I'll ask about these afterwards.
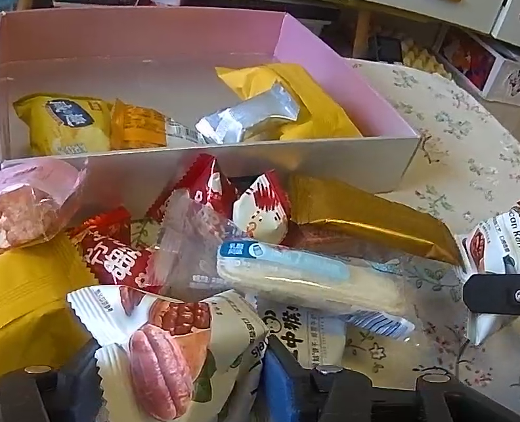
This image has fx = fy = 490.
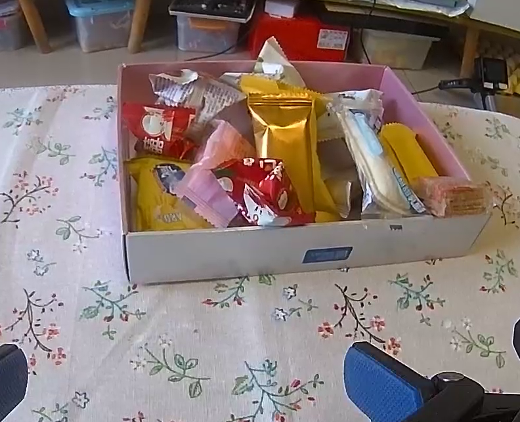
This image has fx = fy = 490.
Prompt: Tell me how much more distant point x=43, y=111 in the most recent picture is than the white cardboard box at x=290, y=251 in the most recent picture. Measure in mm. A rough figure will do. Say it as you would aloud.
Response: one hundred six millimetres

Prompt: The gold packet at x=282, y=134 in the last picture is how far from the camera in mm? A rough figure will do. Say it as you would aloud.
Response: three hundred seven millimetres

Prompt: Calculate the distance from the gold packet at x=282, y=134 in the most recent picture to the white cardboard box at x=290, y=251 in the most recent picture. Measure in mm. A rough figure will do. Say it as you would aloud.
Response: seventy-four millimetres

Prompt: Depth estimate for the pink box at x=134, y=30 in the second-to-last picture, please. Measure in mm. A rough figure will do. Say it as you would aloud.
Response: three hundred sixty-seven millimetres

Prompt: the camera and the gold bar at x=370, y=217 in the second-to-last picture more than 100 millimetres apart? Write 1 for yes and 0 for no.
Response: 1

